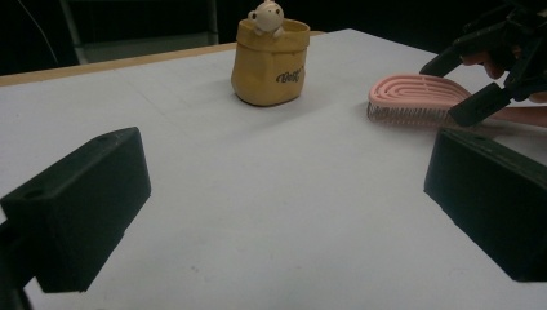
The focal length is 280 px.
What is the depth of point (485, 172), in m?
0.066
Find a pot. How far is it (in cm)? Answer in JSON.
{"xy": [270, 61], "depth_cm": 28.0}
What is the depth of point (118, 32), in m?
1.470
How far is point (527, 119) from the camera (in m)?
0.284
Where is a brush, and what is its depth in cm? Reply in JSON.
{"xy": [413, 97], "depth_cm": 28.6}
